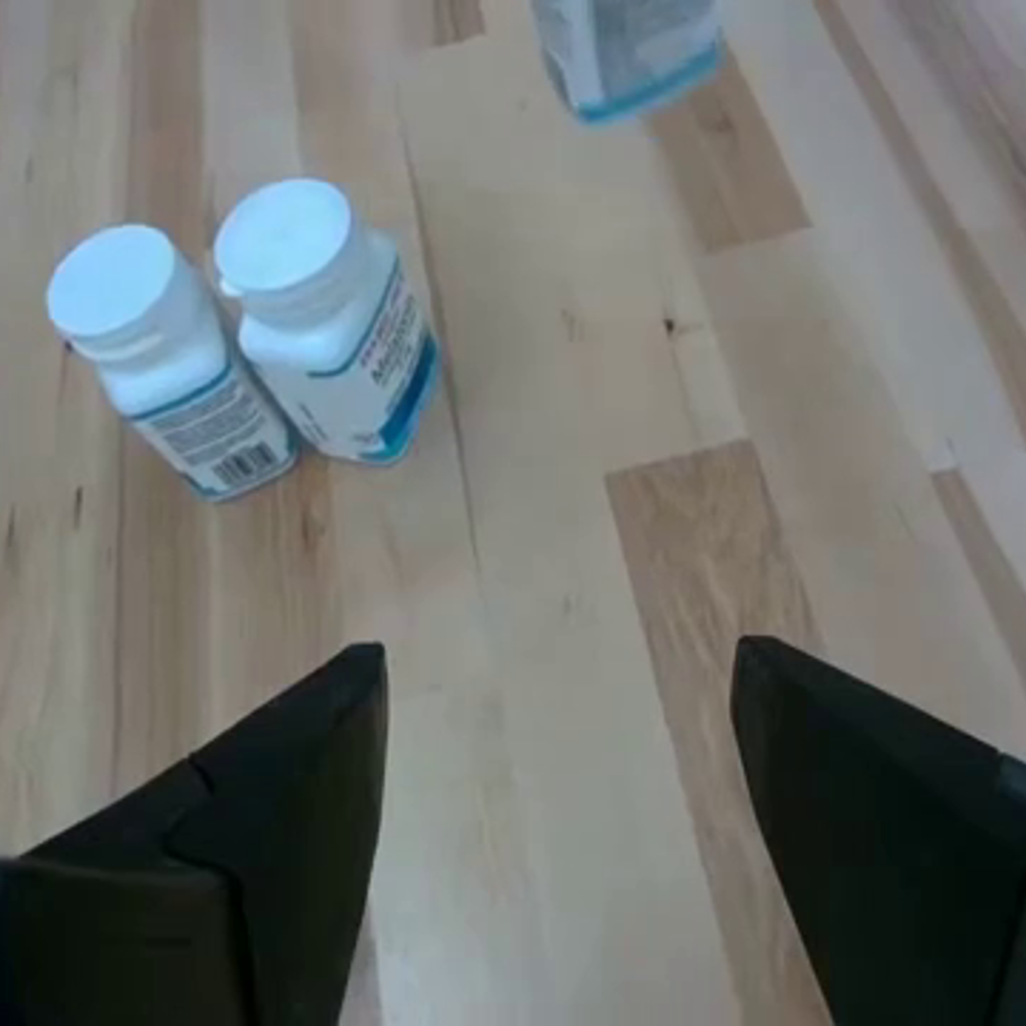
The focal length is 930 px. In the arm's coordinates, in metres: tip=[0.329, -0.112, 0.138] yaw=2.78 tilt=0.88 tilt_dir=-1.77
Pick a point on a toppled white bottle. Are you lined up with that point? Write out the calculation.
Toppled white bottle: pixel (631, 47)
Going straight down, the gripper lands at: (629, 876)
Gap right in the image ≈ 0.024 m
Gap up in the image ≈ 0.206 m
Image right, in the arm's axes = (cos(yaw), sin(yaw)) = (cos(2.78), sin(2.78)) = (-0.935, 0.354)
Image up, in the arm's axes = (-sin(yaw), cos(yaw)) = (-0.354, -0.935)
Move = gap right · image right + gap up · image up = 0.024 · (-0.935, 0.354) + 0.206 · (-0.354, -0.935) = (-0.095, -0.184) m
New position = tip + move = (0.329, -0.112) + (-0.095, -0.184) = (0.234, -0.296) m
Length of the move = √((-0.095)² + (-0.184)²) = 0.207 m
Lined up (within 0.02 m)? 0.207 ≥ 0.02, so no
